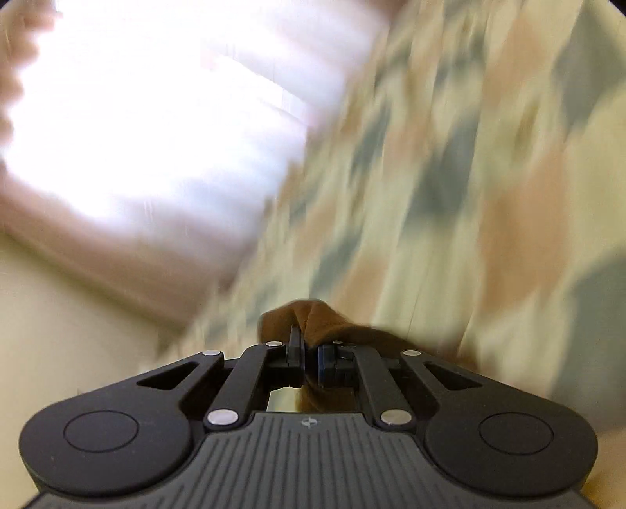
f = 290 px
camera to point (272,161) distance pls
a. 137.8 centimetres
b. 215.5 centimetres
a
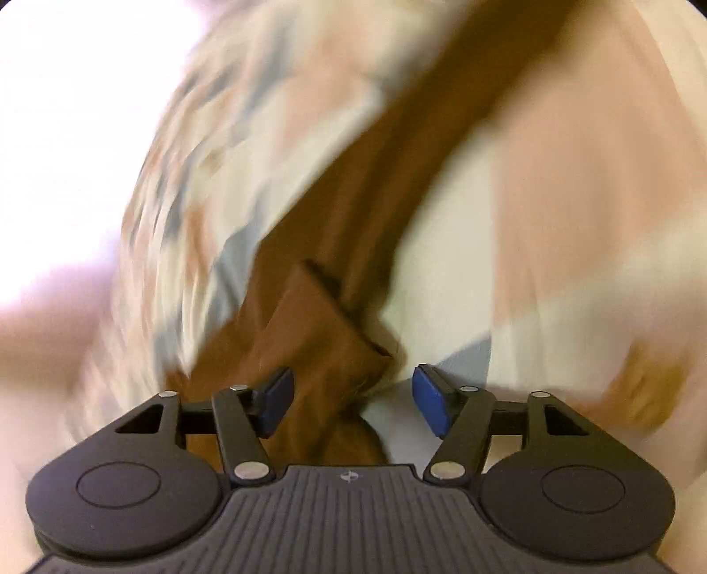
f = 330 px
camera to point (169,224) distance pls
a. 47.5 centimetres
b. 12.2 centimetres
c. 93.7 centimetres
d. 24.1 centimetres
a
